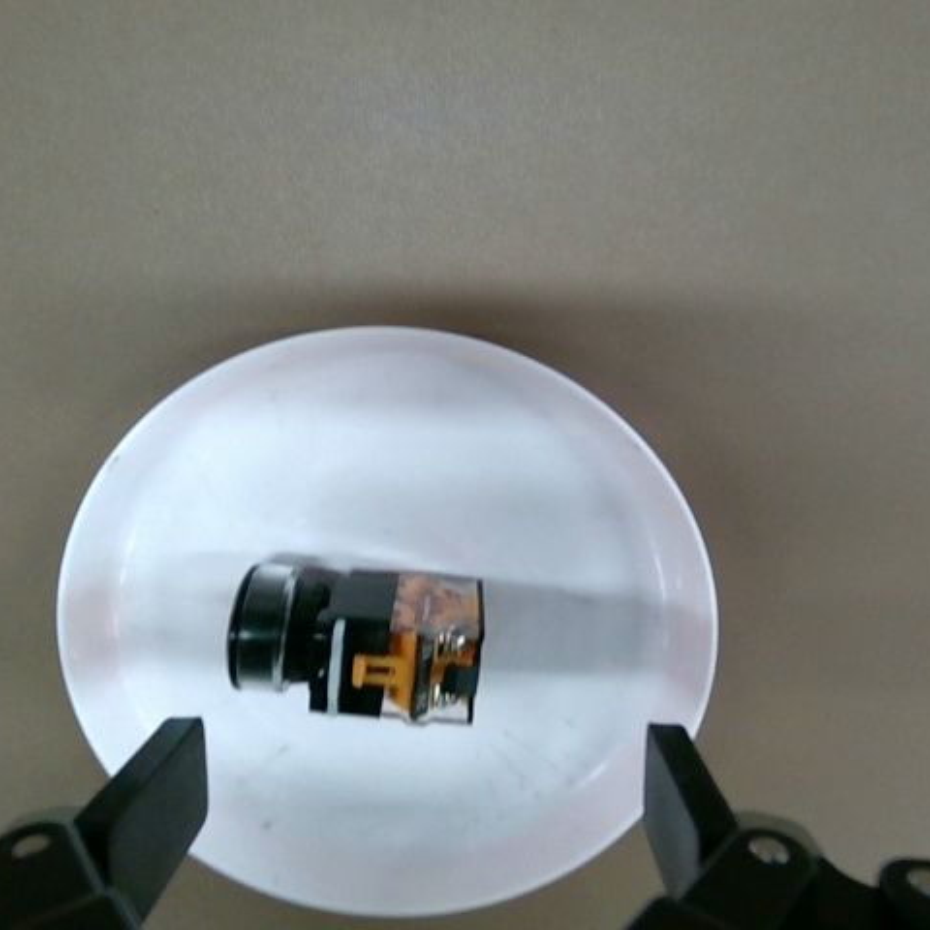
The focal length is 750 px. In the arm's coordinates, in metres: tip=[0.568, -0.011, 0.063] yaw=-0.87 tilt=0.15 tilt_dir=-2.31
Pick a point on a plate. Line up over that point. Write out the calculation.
Plate: pixel (371, 446)
Spot straight below the gripper: (436, 666)
Error right in the image ≈ -0.018 m
Error up in the image ≈ 0.052 m
Image right, in the arm's axes = (cos(yaw), sin(yaw)) = (cos(-0.87), sin(-0.87)) = (0.645, -0.764)
Image up, in the arm's axes = (-sin(yaw), cos(yaw)) = (0.764, 0.645)
Move = error right * image right + error up * image up = -0.018 * (0.645, -0.764) + 0.052 * (0.764, 0.645) = (0.028, 0.047) m
New position = tip + move = (0.568, -0.011) + (0.028, 0.047) = (0.596, 0.036) m
Distance to move = sqrt(0.028^2 + 0.047^2) = 0.055 m
Lined up before moving (within 0.02 m)? 0.055 >= 0.02, so no
